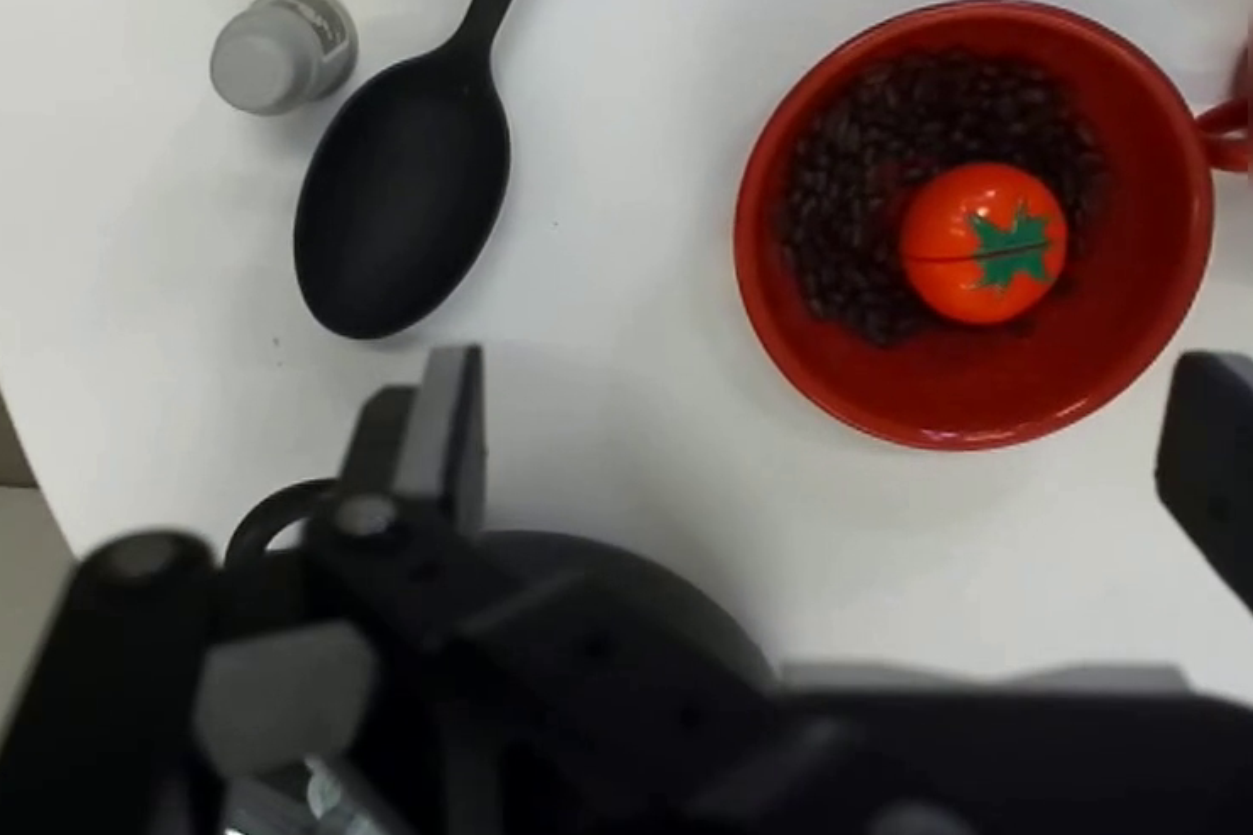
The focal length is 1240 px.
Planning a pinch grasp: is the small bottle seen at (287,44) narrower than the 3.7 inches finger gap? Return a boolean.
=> True
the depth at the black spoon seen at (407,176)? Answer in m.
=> It's roughly 0.47 meters from the lens.
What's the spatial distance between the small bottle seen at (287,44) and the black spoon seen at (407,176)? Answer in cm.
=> It's about 7 centimeters.
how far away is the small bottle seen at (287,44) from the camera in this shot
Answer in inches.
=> About 17 inches from the camera.
